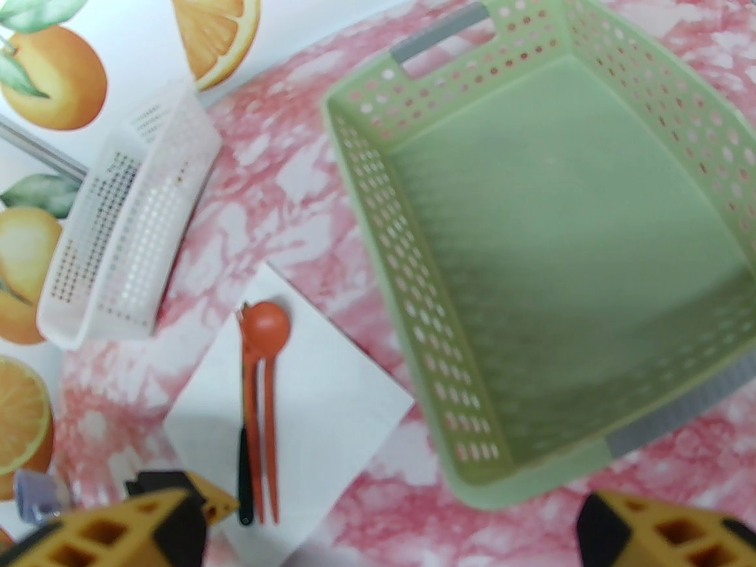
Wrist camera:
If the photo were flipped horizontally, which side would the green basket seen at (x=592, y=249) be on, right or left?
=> Left
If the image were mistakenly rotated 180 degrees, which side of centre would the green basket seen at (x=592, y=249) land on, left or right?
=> Left
